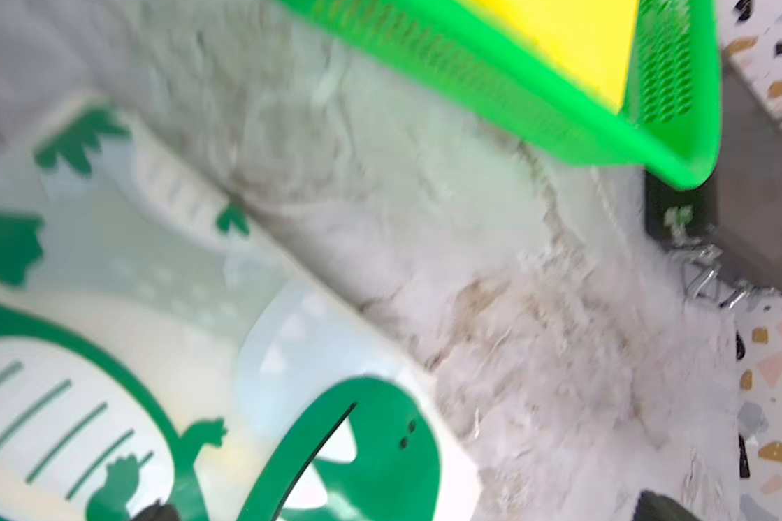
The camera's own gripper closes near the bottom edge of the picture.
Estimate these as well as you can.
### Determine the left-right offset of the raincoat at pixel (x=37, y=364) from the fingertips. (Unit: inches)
Left: 4.2 in.

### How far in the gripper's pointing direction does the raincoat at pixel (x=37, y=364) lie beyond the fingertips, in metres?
0.045 m.

